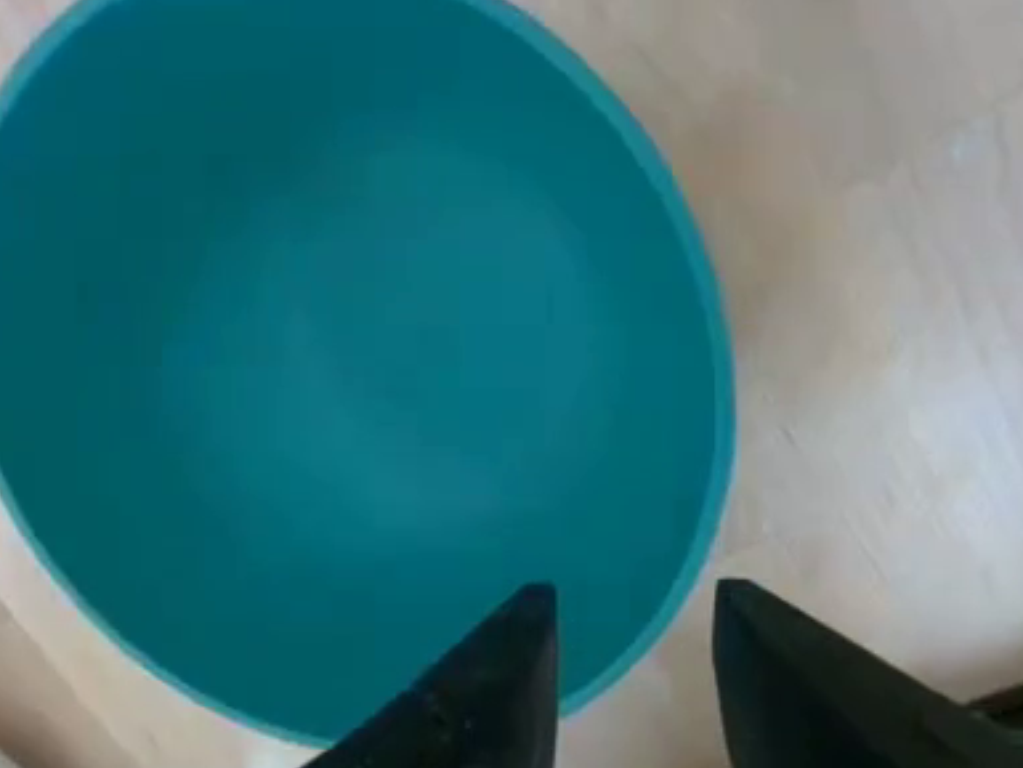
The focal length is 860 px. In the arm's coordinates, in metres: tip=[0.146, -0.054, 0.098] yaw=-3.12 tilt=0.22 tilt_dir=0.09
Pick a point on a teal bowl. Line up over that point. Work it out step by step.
Teal bowl: at (336, 306)
Going straight down, the gripper lands at: (672, 477)
Error right in the image: about -0.089 m
Error up in the image: about 0.016 m
Image right, in the arm's axes = (cos(yaw), sin(yaw)) = (cos(-3.12), sin(-3.12)) = (-1.000, -0.022)
Image up, in the arm's axes = (-sin(yaw), cos(yaw)) = (0.022, -1.000)
Move = error right * image right + error up * image up = -0.089 * (-1.000, -0.022) + 0.016 * (0.022, -1.000) = (0.089, -0.014) m
Goal = tip + move = (0.146, -0.054) + (0.089, -0.014) = (0.235, -0.068) m
Length of the move = sqrt(0.089^2 + (-0.014)^2) = 0.090 m
Lined up before the move (within 0.02 m)? 0.090 >= 0.02, so no
